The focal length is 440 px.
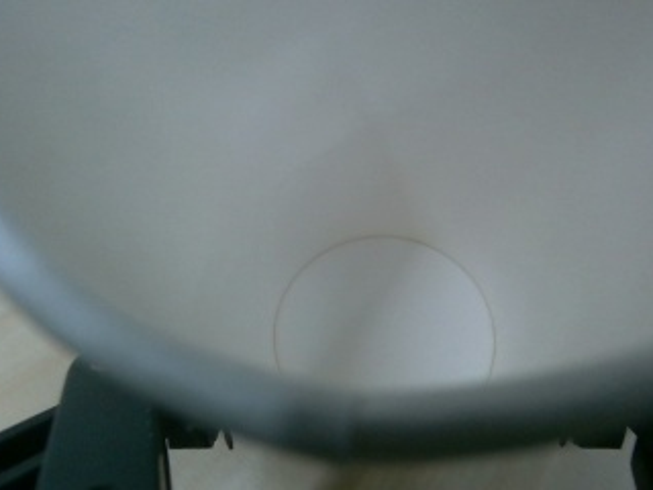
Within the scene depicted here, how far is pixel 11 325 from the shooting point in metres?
0.155

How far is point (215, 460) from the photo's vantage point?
11.9 centimetres

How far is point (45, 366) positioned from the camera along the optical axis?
142mm

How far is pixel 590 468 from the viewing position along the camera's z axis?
0.355 ft

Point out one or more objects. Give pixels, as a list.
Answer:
- cup (384, 205)

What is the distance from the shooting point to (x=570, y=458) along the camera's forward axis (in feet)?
0.361

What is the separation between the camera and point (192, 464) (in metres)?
0.119

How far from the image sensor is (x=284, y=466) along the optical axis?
0.381ft
